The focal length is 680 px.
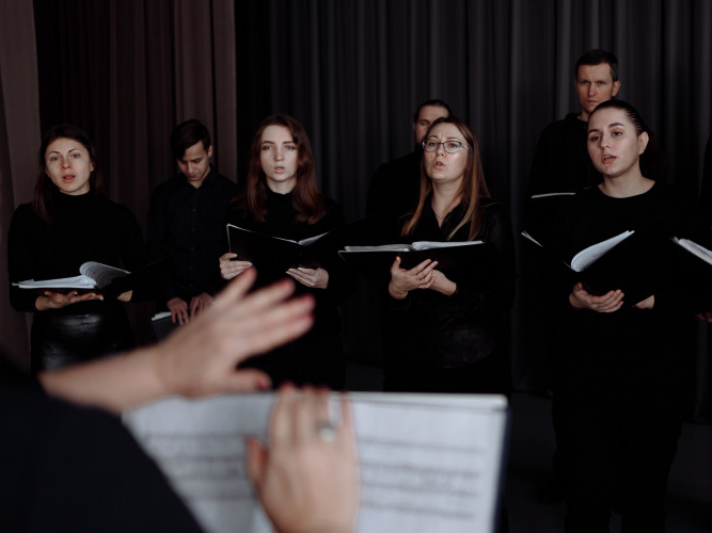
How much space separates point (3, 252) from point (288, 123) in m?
2.56

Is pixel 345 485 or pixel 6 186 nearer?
pixel 345 485

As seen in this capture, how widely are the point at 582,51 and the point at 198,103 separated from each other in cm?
270

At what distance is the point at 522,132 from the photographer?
4.26m

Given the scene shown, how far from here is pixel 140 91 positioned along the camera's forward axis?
17.0 feet

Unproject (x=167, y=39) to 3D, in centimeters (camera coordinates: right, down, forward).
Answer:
(-139, -167, 507)

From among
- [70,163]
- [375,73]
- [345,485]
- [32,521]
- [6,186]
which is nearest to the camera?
[32,521]

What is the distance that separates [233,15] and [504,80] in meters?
2.06

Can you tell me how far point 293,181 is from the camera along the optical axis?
2747mm

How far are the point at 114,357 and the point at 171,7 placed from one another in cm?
485

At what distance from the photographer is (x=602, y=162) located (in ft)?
6.84

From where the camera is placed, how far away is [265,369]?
251 cm

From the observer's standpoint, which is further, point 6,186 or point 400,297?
point 6,186

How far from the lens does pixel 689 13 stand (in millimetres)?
3549

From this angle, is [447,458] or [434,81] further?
[434,81]

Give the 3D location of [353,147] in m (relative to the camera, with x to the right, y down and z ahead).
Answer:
(-0.01, -0.94, 5.33)

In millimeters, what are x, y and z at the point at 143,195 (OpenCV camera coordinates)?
(-1596, -535, 5187)

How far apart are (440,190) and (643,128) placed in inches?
28.3

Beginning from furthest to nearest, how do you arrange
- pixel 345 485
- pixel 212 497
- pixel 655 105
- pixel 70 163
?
1. pixel 655 105
2. pixel 70 163
3. pixel 212 497
4. pixel 345 485

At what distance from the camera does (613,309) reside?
1.94 meters

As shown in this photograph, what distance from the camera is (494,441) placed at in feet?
2.45

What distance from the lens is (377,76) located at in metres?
5.13

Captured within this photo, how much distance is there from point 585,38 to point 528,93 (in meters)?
0.47
